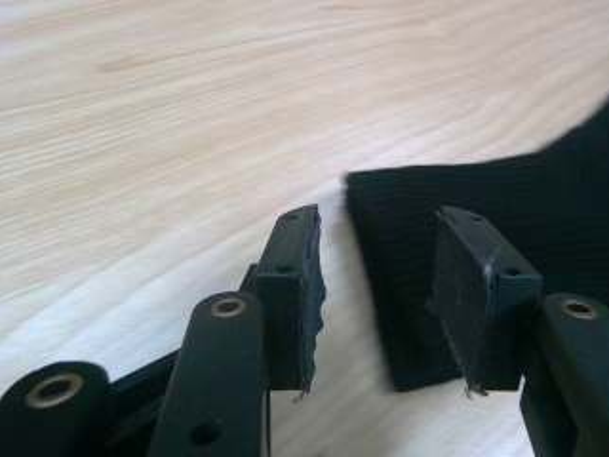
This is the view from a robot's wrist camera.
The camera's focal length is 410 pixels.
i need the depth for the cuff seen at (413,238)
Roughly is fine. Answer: 13 cm.
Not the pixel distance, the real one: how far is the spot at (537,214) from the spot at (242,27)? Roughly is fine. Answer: 17 cm.
